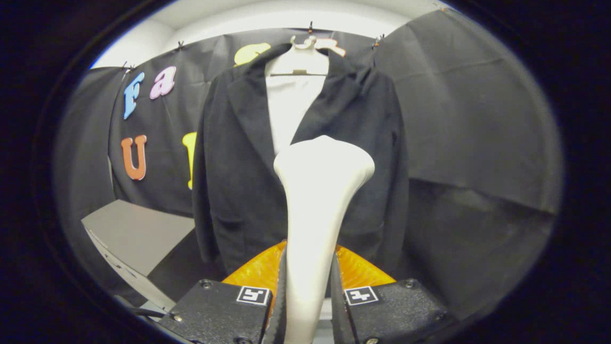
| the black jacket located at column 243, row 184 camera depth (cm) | 27 |
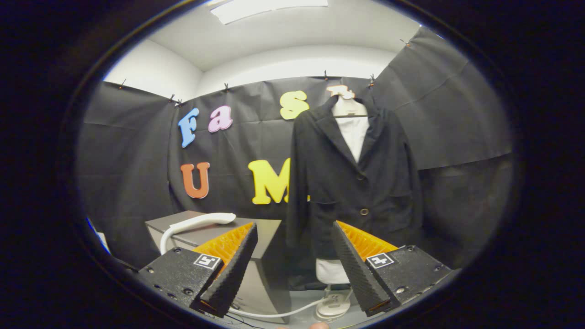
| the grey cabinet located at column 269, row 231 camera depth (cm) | 46 |
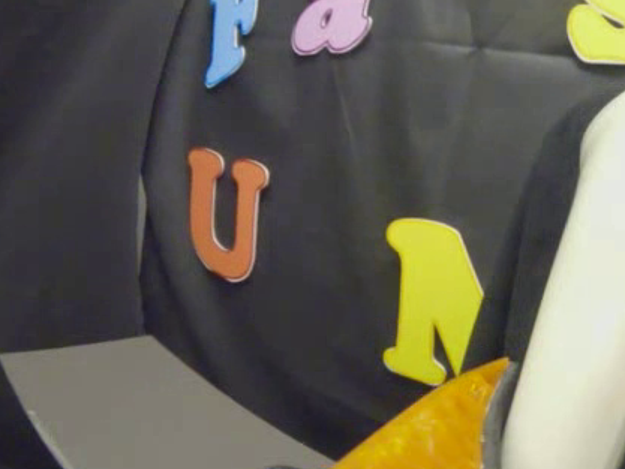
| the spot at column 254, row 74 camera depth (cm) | 94 |
